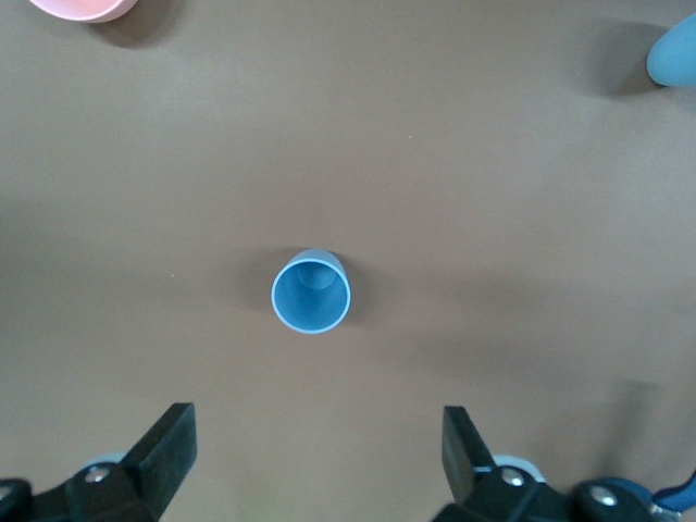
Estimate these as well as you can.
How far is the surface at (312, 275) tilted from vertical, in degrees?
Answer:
86°
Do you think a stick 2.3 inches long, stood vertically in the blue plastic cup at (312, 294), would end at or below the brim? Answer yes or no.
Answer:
Yes
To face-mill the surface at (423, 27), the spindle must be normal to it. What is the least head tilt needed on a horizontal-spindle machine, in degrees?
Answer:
90°
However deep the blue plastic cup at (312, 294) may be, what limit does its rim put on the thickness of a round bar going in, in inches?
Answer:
2.9 inches
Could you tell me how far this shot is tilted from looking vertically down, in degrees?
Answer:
14°
